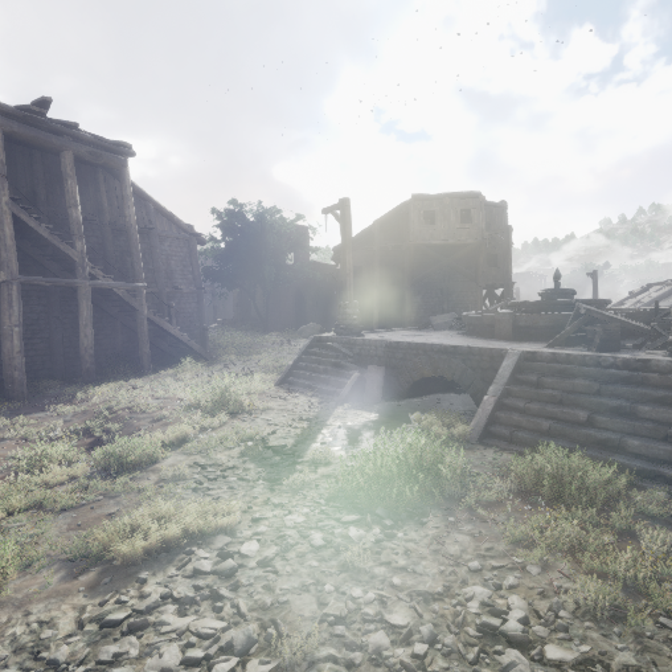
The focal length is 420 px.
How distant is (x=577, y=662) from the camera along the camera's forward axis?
2948 mm

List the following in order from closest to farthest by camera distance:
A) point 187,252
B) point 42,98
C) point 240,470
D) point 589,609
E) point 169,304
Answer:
point 589,609 < point 240,470 < point 42,98 < point 169,304 < point 187,252

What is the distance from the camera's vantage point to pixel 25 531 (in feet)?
17.8

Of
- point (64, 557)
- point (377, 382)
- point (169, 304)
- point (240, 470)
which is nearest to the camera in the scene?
point (64, 557)

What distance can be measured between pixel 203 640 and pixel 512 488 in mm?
4196

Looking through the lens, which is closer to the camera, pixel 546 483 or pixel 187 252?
pixel 546 483

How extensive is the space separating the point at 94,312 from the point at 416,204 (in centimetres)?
1911

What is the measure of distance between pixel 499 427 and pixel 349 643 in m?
5.50

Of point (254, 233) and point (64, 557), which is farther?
point (254, 233)

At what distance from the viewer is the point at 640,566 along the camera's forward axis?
383cm

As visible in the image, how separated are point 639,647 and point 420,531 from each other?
7.38ft

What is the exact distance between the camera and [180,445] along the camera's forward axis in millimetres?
8566

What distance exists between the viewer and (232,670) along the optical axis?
310 centimetres

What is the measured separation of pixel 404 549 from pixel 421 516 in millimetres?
762

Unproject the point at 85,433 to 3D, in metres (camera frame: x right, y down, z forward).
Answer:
(-6.49, 2.55, 11.43)

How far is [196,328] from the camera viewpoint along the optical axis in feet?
78.4

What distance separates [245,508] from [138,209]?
64.1 feet

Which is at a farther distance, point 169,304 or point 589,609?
point 169,304

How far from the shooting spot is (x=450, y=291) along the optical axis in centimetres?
2927

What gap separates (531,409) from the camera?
7606mm

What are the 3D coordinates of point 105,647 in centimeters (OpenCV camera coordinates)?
(-179, 244, 338)

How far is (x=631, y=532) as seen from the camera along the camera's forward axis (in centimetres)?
454

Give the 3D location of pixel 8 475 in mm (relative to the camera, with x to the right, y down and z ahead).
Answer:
(-6528, 2809, 8874)
